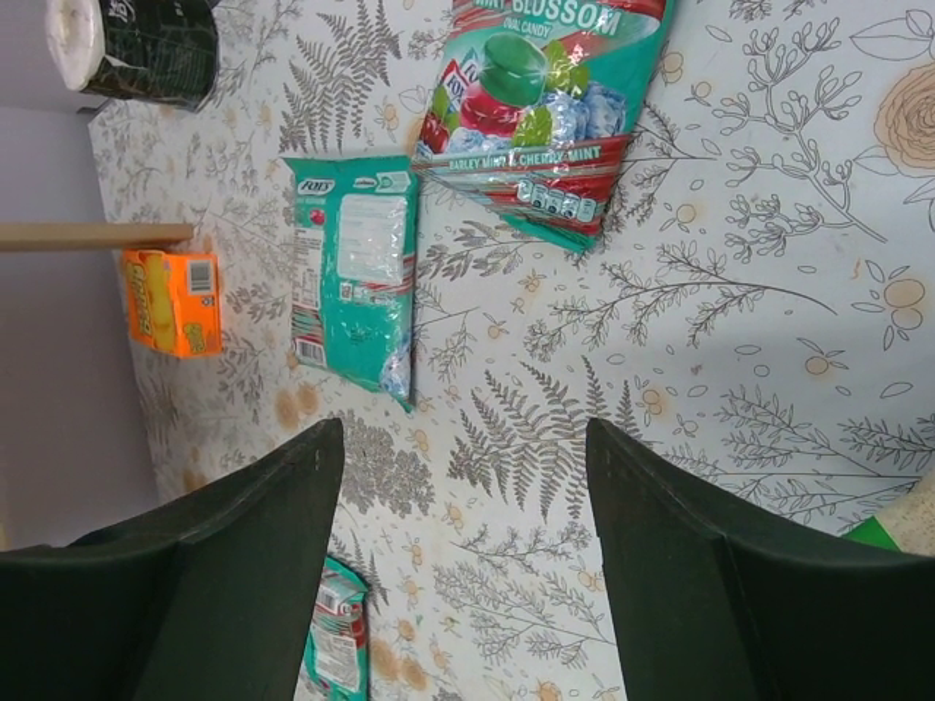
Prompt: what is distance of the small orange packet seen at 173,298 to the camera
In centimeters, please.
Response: 56 centimeters

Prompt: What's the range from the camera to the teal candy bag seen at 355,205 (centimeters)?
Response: 39 centimeters

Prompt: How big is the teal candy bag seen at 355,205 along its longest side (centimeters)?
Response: 16 centimeters

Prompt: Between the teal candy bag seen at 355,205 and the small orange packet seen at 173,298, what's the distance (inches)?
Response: 11 inches

